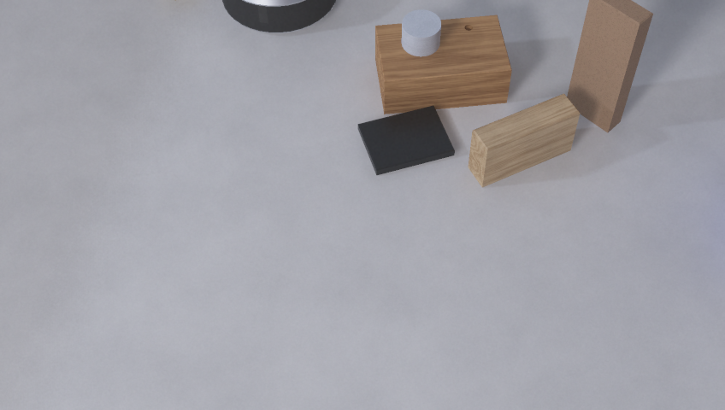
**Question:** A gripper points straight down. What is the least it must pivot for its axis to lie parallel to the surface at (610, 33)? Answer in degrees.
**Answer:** About 0°.

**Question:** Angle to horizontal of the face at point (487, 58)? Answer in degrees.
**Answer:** About 0°.

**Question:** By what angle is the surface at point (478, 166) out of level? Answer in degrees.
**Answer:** About 90°.

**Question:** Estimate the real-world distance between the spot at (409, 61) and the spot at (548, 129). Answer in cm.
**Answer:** About 10 cm.

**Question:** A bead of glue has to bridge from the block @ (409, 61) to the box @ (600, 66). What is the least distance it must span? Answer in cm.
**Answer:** About 4 cm.

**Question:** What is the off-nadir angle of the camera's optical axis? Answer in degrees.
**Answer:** About 35°.

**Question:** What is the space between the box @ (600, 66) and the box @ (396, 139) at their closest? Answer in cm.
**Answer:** About 9 cm.

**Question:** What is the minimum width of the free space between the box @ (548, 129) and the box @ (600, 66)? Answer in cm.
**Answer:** About 2 cm.

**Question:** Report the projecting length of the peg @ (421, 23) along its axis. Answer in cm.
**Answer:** About 2 cm.

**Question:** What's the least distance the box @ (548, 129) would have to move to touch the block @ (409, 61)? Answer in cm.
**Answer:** About 4 cm.

